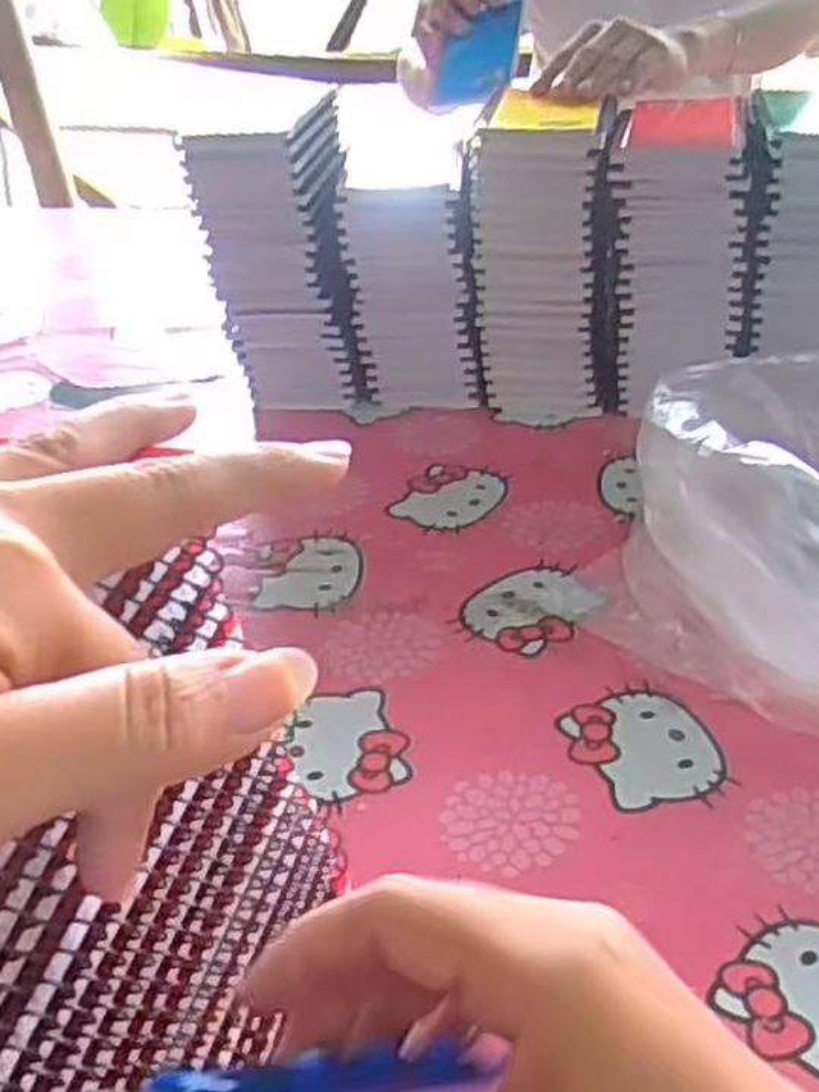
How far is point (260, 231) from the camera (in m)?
0.773
